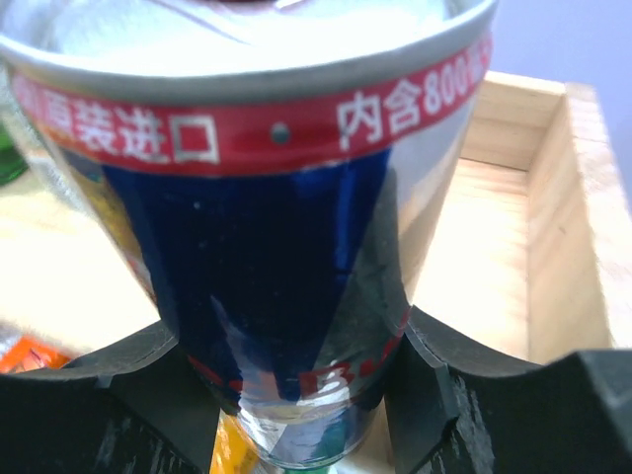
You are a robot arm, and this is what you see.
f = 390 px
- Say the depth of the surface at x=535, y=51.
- 364 mm.
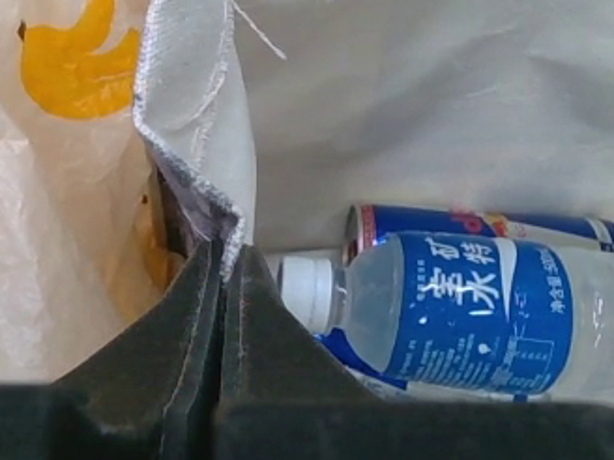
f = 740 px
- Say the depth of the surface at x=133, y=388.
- 79 mm.
